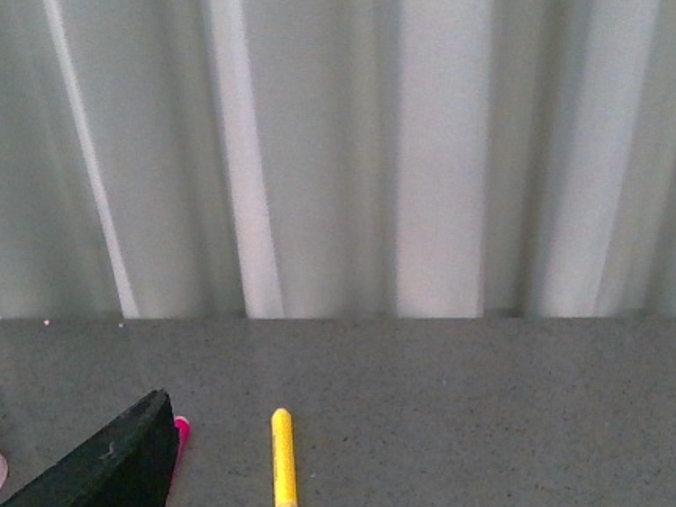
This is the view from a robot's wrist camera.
Query: I want to know how far the point at (503, 165) is from the camera.
Result: 620 mm.
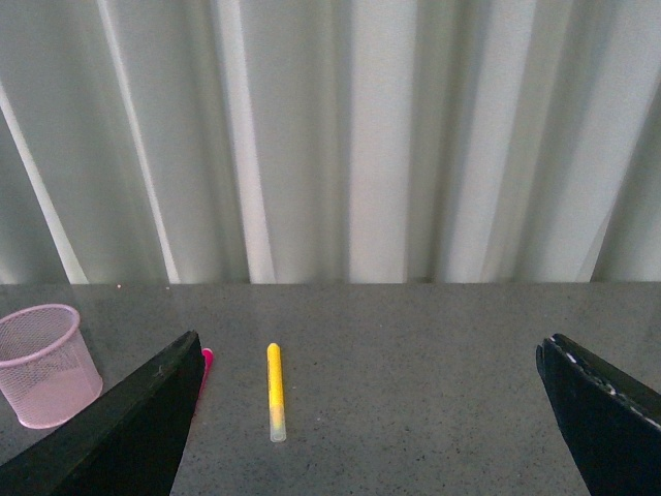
Query: I want to know how far the point at (481, 332) is from the camera.
Result: 549 mm.
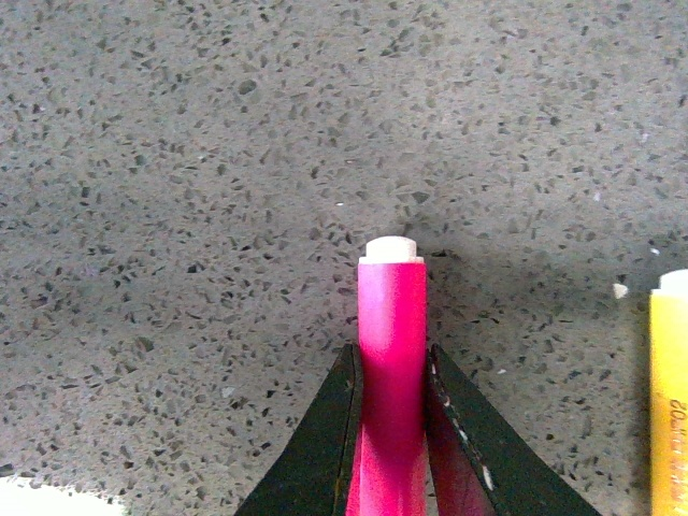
Query: I want to know how far the point at (531, 80) is from the camera.
Result: 110 mm.
